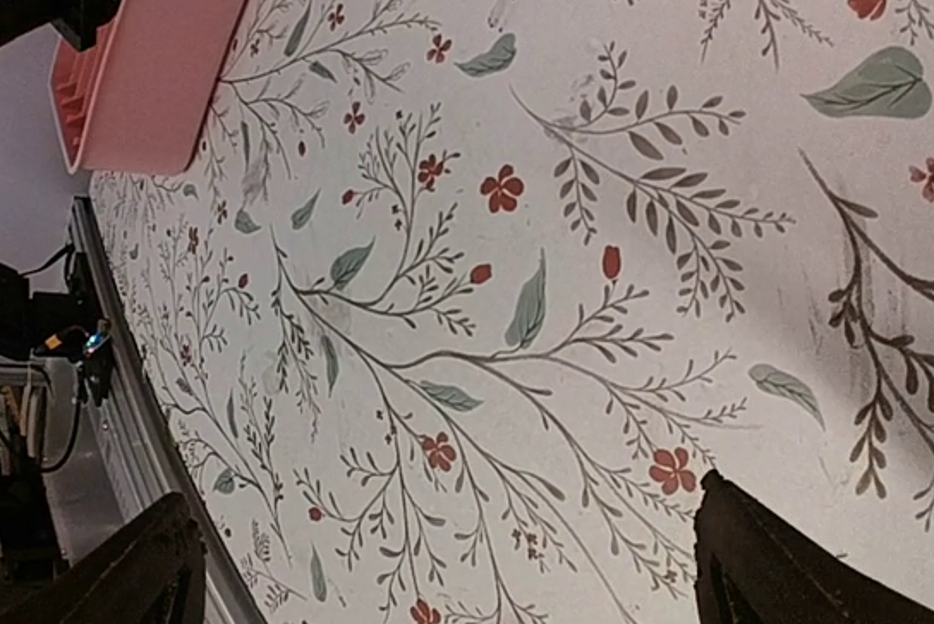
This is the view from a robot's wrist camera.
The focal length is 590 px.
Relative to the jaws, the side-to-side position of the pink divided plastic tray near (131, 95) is 8 inches left.
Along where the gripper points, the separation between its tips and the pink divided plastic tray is 11 inches.
